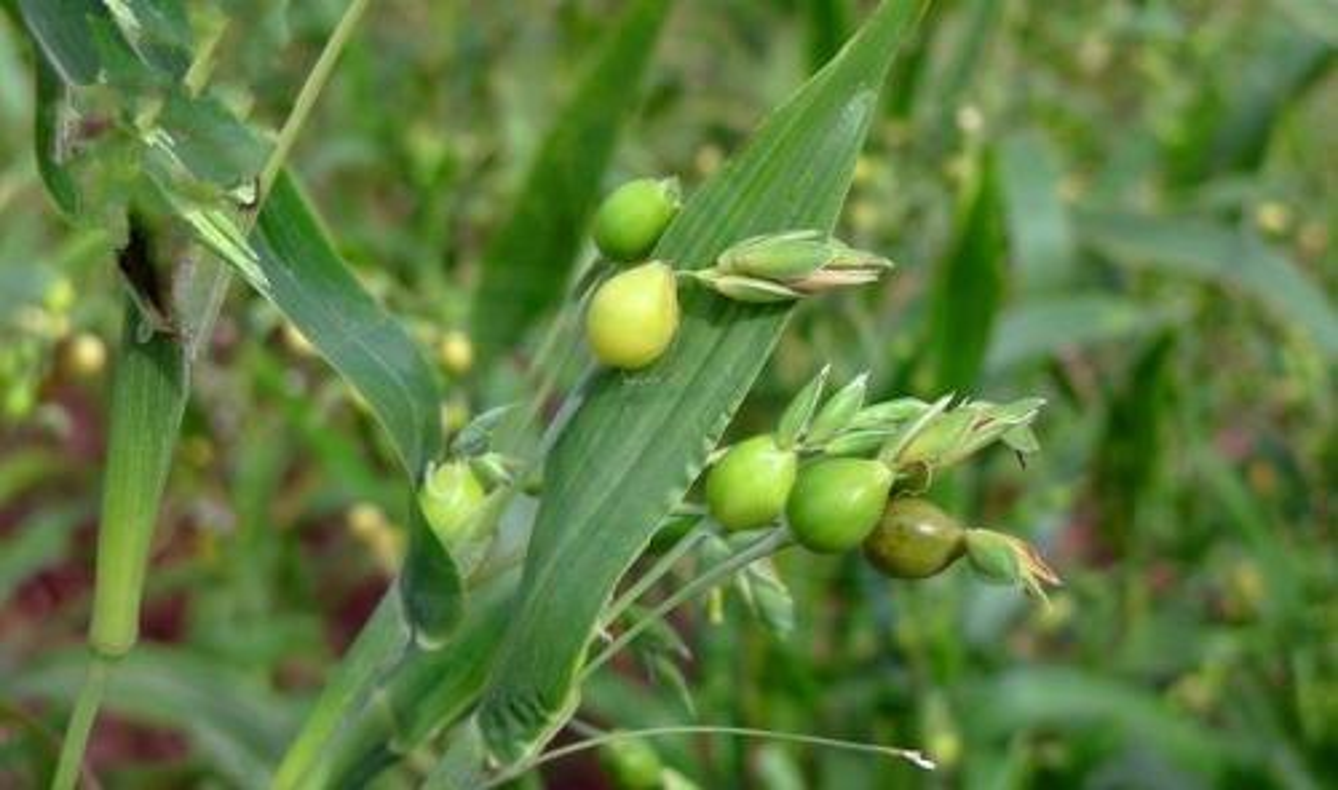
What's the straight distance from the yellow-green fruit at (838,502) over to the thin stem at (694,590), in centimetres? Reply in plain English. Around 1.9 cm.
